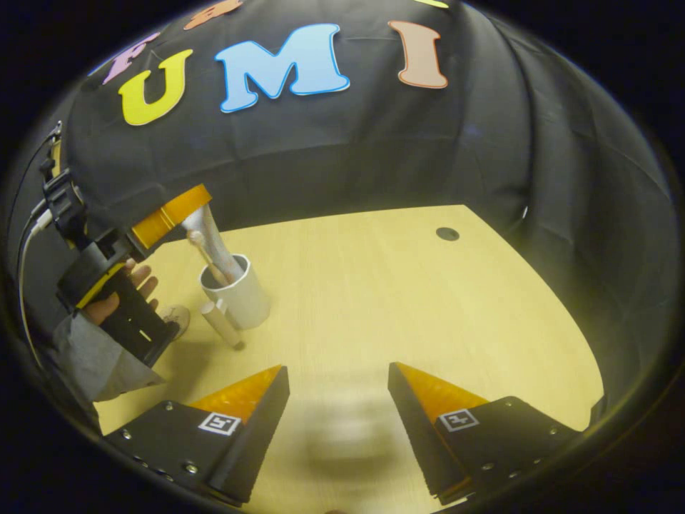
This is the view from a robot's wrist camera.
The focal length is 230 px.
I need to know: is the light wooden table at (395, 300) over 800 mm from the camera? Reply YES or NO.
NO.
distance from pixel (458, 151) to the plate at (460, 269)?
I don't see the plate anywhere in the frame.
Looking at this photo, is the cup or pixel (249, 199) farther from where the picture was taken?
For the cup versus pixel (249, 199), the deeper object is pixel (249, 199).
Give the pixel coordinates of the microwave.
I can't tell, because I don't see any microwave.
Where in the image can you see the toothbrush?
(215, 270)
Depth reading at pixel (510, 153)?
The camera sees pixel (510, 153) at a depth of 486 mm.
